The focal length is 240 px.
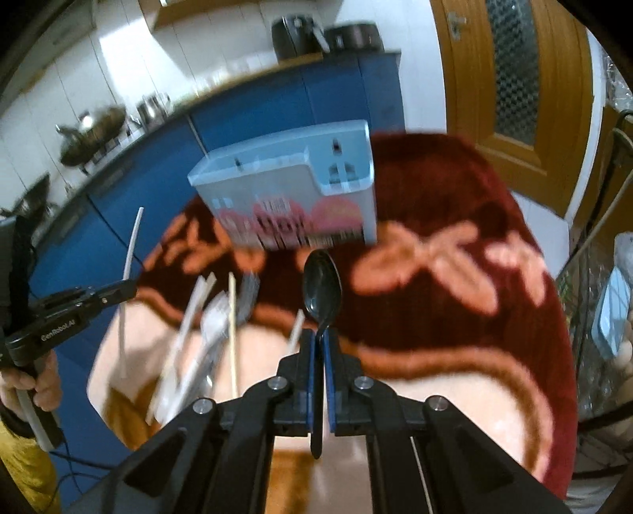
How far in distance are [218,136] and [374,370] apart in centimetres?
78.4

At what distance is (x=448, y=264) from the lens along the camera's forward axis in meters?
0.20

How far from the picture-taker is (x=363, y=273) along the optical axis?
0.733 feet

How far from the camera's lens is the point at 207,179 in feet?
0.70

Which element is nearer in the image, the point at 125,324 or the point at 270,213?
the point at 270,213

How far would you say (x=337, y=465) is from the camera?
0.13m

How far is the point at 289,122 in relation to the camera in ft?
2.57

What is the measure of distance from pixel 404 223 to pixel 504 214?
0.432ft

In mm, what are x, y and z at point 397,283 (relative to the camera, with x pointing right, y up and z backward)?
(71, -8, -208)

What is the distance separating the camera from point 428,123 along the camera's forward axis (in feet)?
3.88

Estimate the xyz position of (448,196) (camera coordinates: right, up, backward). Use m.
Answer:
(0.165, 0.097, -0.261)

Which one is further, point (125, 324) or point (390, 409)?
point (125, 324)

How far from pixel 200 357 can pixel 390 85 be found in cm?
151.6

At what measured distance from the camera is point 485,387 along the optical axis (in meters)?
0.13

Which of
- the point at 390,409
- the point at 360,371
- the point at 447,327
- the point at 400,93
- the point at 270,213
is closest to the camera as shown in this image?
the point at 390,409

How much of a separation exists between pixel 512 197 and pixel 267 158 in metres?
0.32

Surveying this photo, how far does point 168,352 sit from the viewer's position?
223mm
